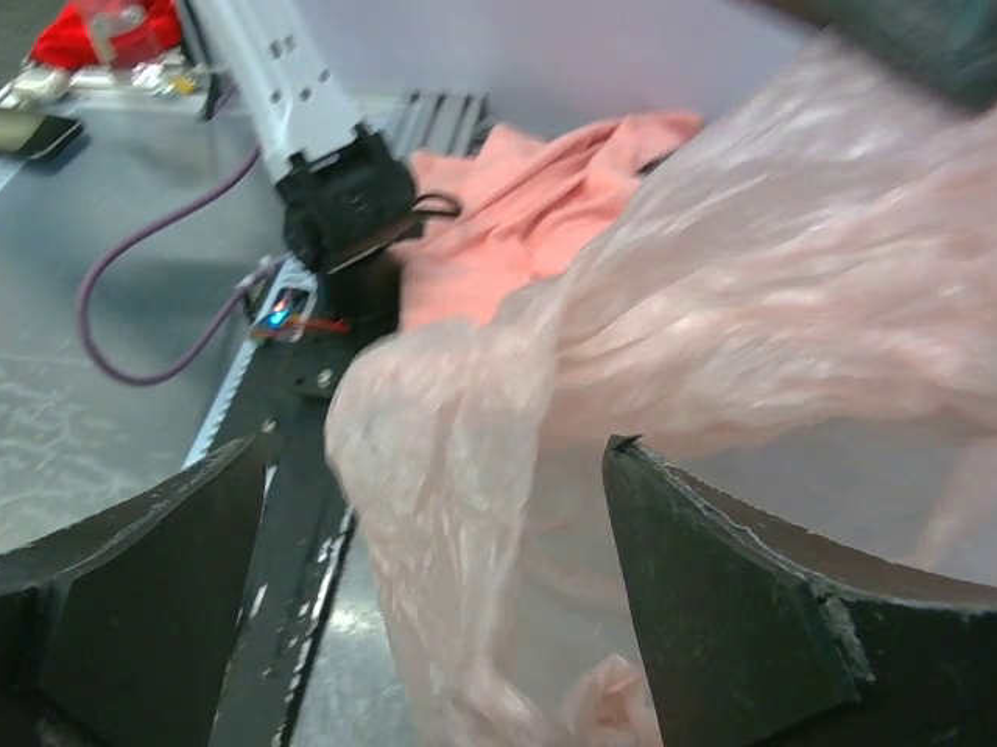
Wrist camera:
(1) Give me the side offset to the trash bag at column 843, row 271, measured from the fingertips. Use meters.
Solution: right by 0.084
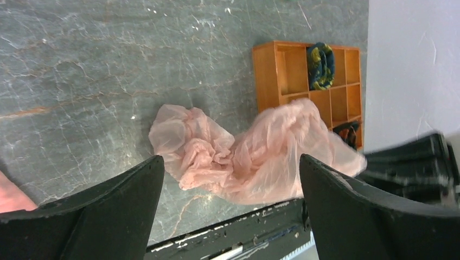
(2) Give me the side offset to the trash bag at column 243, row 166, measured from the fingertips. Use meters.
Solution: right by 0.013
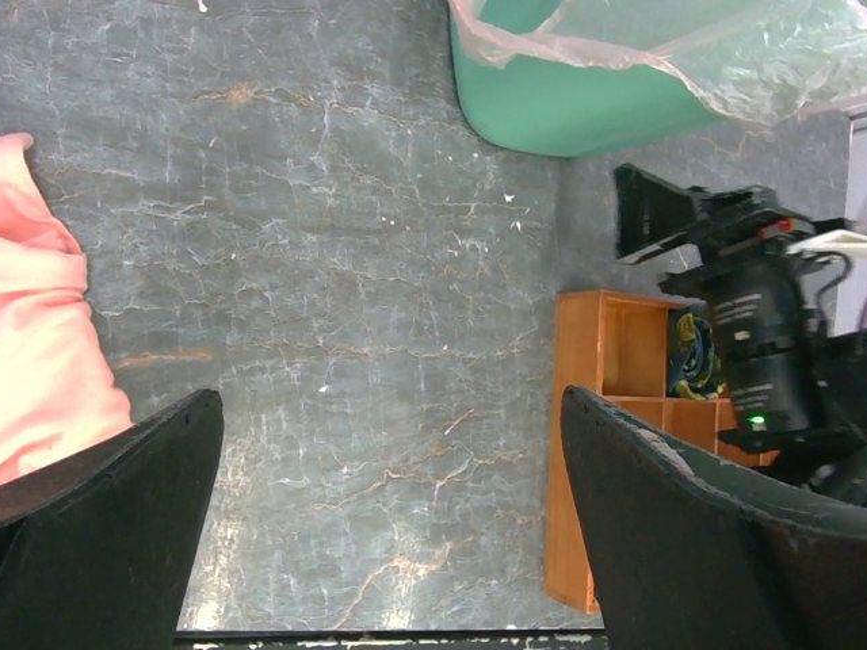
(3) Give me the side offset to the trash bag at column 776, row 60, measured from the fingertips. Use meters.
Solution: right by 0.192
